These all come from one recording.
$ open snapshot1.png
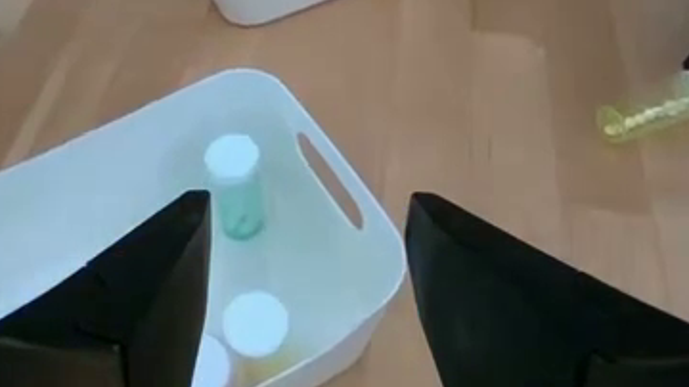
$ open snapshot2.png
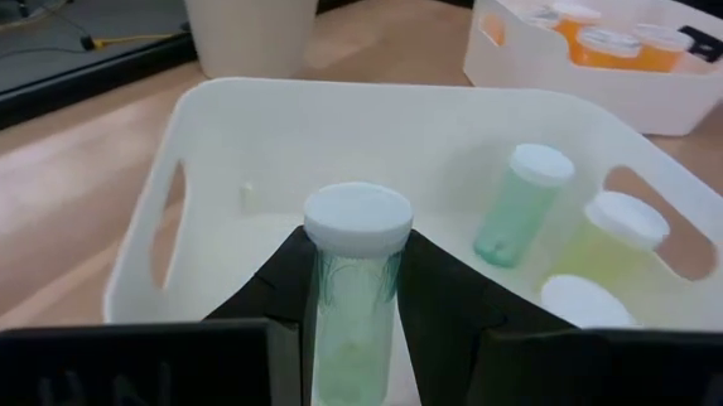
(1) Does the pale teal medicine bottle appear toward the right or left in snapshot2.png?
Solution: Right.
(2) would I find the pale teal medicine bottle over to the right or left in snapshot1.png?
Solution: Left.
